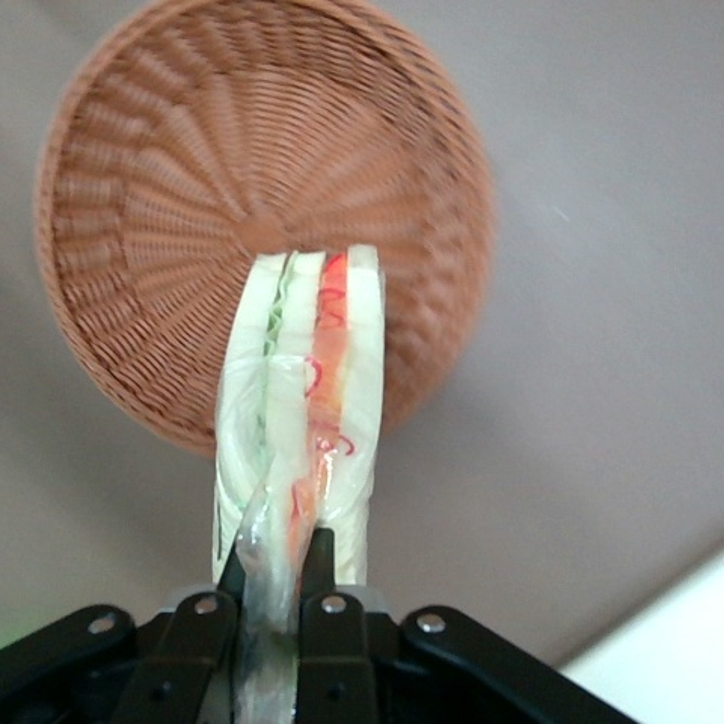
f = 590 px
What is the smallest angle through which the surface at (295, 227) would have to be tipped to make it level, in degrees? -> 7
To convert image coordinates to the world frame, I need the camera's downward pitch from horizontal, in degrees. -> 77
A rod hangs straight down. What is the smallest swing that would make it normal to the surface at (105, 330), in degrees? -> 53
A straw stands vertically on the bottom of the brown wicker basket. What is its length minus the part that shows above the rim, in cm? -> 5
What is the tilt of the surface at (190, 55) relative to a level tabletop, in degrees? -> 61
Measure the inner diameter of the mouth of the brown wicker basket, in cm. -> 28
